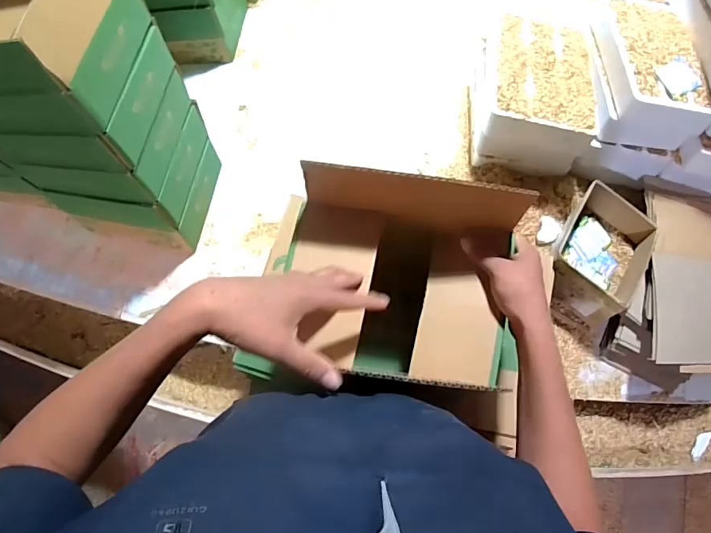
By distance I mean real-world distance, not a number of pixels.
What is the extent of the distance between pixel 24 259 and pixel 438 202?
32.20 inches

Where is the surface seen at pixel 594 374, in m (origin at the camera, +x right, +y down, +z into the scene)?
(0.418, 0.194, 0.764)

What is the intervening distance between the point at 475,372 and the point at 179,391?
61.9 cm

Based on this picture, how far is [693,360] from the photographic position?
2.108ft

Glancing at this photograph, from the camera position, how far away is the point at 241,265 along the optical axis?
0.826 metres

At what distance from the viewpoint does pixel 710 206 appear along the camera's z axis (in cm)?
76.1

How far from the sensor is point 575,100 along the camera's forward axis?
687 millimetres

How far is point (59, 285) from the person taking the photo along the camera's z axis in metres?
0.811

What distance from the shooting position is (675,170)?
0.743 meters

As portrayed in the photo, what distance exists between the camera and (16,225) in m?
0.854

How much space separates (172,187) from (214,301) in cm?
40.4

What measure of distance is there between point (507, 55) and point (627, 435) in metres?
0.715

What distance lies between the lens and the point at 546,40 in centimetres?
73.1

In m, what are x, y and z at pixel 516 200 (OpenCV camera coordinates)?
(0.168, -0.064, 0.484)

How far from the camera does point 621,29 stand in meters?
0.647

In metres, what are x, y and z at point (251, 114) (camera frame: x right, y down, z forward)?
(-0.204, -0.302, 0.925)
